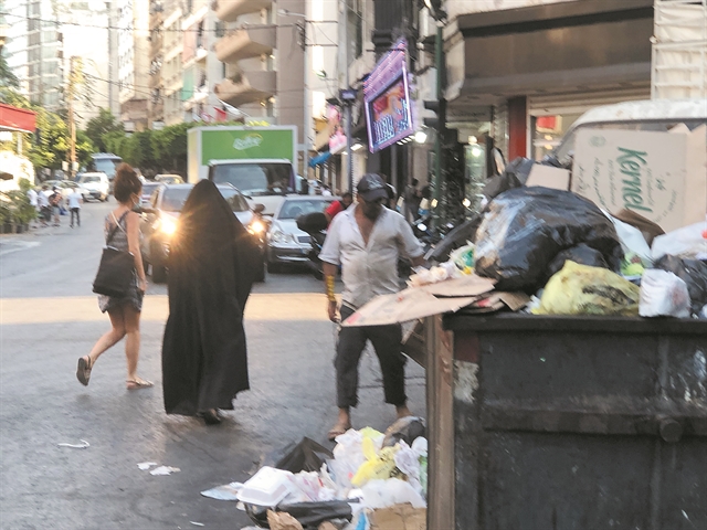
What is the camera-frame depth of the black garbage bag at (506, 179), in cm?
447.3
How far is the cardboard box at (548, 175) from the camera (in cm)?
459.0
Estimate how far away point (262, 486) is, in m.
4.961
